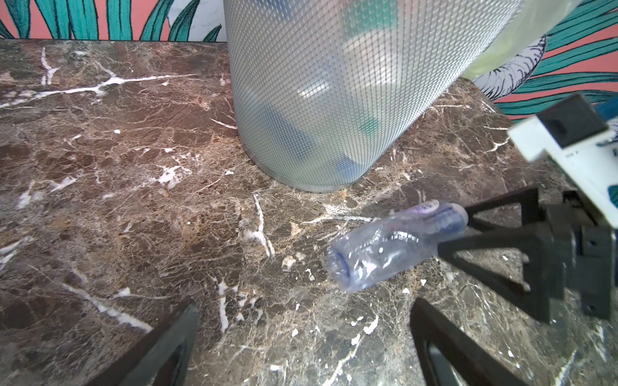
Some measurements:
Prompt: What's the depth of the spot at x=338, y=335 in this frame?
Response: 208 mm

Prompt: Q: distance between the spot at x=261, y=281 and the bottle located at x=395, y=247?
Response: 134 mm

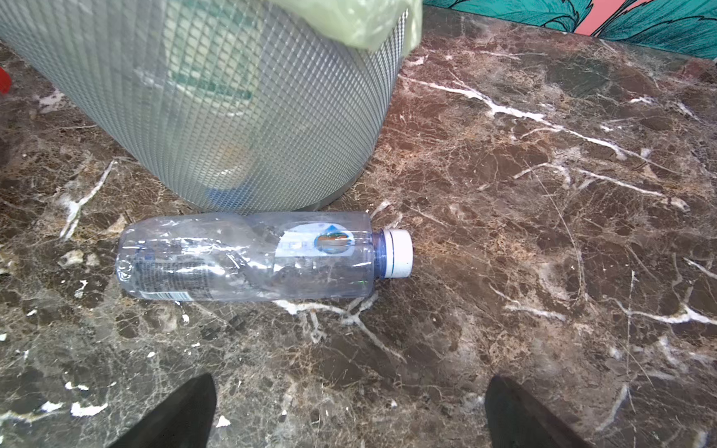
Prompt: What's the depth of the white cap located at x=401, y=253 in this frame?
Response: 185 mm

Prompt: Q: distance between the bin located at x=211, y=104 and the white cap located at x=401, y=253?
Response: 130 mm

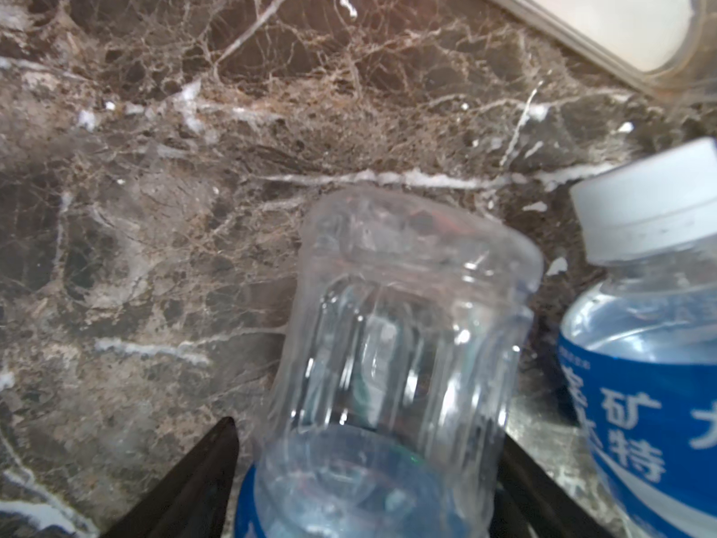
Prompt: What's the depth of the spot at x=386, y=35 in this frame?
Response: 118 mm

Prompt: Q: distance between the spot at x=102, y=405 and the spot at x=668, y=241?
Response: 194 mm

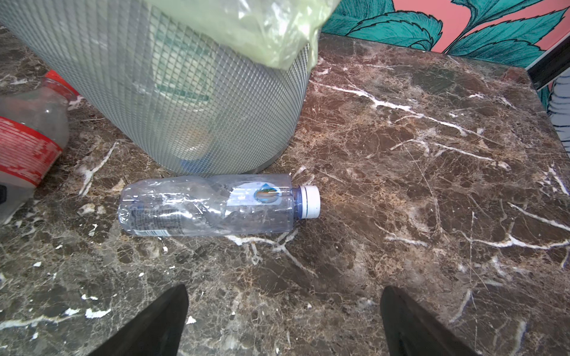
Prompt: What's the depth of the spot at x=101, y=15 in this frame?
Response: 85 mm

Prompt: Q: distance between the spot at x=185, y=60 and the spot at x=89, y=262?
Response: 215 mm

